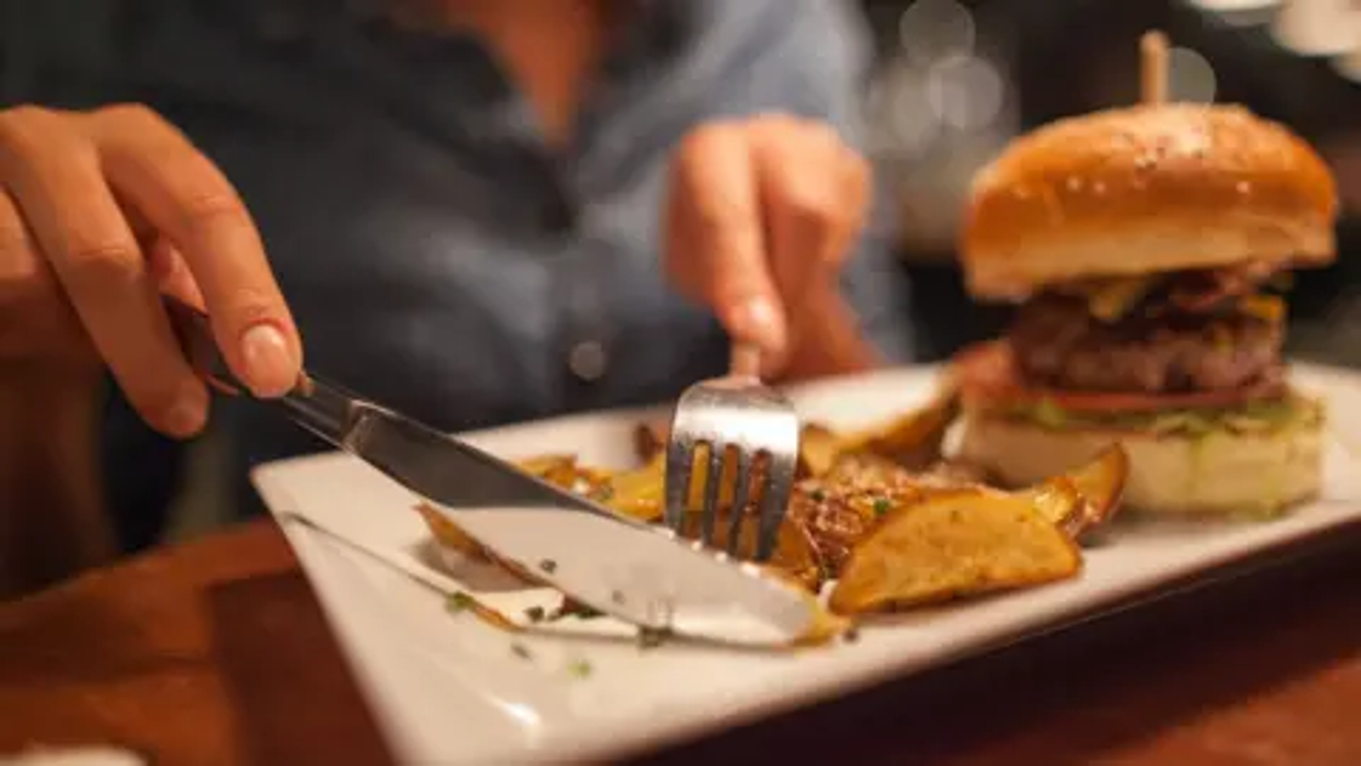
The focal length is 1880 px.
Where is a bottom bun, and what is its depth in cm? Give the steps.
Position in the image: (1161, 463)
Edge pixels: (959, 446), (1319, 478)
Span in pixels = √((1319 − 959)² + (478 − 446)²) = 361 px
Real span ≈ 10.4 cm
Distance from the camera = focal length × real span ÷ span in pixels = 1880 × 10.4 ÷ 361 = 54.2 cm
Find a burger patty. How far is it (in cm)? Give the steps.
Position in the image: (1144, 350)
Edge pixels: (1010, 341), (1280, 356)
Span in pixels = √((1280 − 1010)² + (356 − 341)²) = 270 px
Real span ≈ 8.1 cm
Distance from the camera = focal length × real span ÷ span in pixels = 1880 × 8.1 ÷ 270 = 56.4 cm
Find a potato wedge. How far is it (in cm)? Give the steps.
Position in the image: (954, 551)
Edge pixels: (840, 577), (1064, 534)
Span in pixels = √((1064 − 840)² + (577 − 534)²) = 228 px
Real span ≈ 5.3 cm
Distance from the camera = focal length × real span ÷ span in pixels = 1880 × 5.3 ÷ 228 = 43.7 cm
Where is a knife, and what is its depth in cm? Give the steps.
Position in the image: (540, 520)
Edge pixels: (165, 304), (795, 639)
Span in pixels = √((795 − 165)² + (639 − 304)²) = 714 px
Real span ≈ 16.4 cm
Distance from the camera = focal length × real span ÷ span in pixels = 1880 × 16.4 ÷ 714 = 43.2 cm
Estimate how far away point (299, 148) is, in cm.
69.4
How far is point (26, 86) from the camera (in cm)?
68.2
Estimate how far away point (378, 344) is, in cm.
70.1
